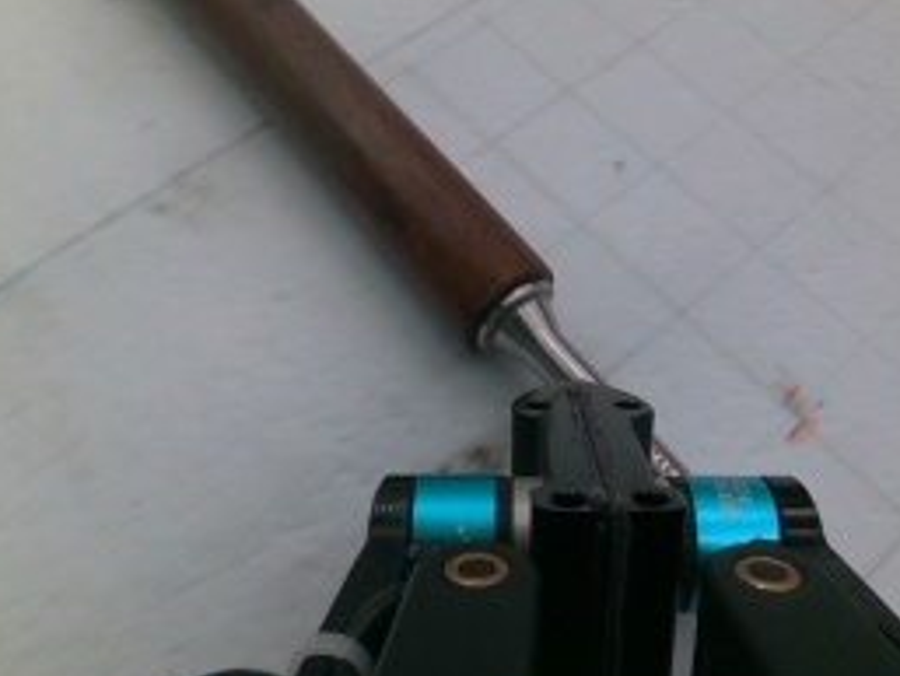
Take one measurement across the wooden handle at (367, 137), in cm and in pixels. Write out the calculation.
True size: about 1.4 cm
Edges: (334, 166), (398, 111)
Apparent size = sqrt((398 - 334)^2 + (166 - 111)^2) = 84 px
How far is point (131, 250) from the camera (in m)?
0.127
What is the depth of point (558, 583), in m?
0.075
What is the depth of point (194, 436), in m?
0.115
